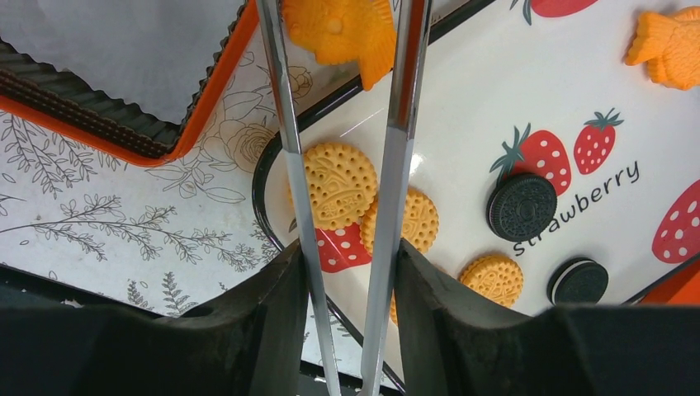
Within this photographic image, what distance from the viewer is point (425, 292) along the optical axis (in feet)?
0.286

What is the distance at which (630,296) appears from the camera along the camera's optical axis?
0.301 metres

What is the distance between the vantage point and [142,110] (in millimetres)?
156

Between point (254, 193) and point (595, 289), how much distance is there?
0.262m

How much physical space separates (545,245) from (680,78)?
0.129 m

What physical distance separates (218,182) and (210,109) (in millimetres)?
66

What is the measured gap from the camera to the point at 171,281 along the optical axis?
0.665 feet

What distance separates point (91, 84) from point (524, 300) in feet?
0.980

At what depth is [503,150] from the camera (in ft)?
0.723

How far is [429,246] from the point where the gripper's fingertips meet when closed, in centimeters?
8.6

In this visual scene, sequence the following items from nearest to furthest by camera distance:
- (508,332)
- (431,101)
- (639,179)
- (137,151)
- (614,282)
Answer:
1. (508,332)
2. (137,151)
3. (431,101)
4. (639,179)
5. (614,282)

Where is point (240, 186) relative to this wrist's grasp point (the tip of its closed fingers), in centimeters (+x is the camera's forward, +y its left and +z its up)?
(4.4, 6.0, 2.6)

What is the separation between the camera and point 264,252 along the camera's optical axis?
8.27 inches

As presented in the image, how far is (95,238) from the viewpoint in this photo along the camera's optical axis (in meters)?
0.184

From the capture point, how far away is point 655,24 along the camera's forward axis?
201 mm

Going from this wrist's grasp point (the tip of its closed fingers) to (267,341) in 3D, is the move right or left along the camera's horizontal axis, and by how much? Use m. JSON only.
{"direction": "left", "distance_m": 0.017}

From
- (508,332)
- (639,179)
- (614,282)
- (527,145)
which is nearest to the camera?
(508,332)

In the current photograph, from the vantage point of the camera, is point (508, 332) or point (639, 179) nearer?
point (508, 332)

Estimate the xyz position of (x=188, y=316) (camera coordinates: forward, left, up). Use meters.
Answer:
(0.072, 0.033, -0.023)

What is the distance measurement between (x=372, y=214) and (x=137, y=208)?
12.4 cm

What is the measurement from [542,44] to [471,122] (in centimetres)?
5.8

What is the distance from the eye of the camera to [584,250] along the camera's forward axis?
0.269 m

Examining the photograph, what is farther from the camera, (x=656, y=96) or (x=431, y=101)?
(x=656, y=96)

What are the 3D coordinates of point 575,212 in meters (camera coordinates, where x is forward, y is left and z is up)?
(0.253, -0.159, -0.007)

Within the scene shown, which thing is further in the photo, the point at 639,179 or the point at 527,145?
the point at 639,179

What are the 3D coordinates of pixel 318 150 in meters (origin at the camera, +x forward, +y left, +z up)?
(0.183, 0.018, 0.026)

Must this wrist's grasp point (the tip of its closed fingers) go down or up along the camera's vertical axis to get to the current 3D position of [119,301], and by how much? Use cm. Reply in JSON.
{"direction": "down", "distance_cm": 3.8}
